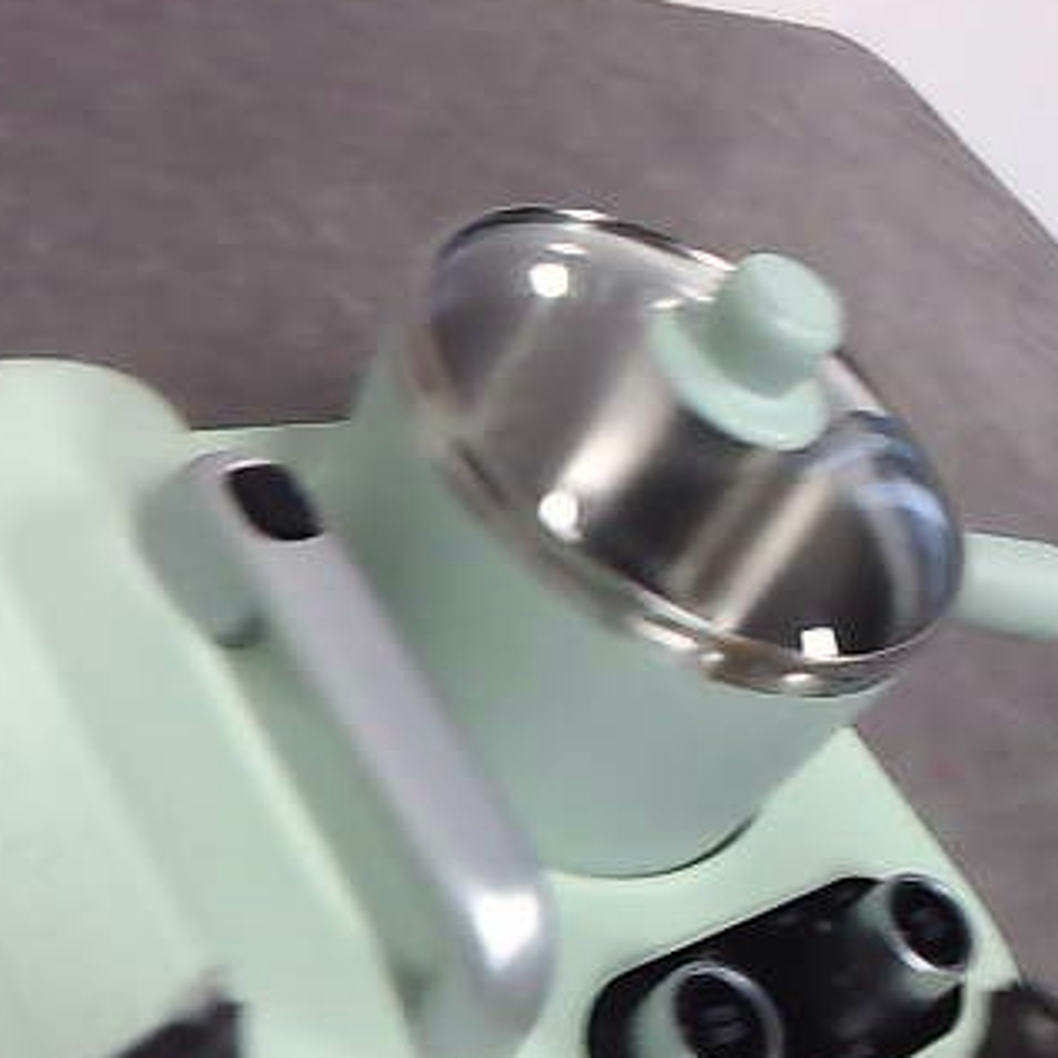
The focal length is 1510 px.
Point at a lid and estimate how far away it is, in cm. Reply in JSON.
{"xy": [645, 405], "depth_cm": 35.8}
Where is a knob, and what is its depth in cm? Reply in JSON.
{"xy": [705, 1036], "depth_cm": 34.5}
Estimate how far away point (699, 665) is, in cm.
32.8
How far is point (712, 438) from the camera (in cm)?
36.0
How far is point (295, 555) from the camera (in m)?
0.307
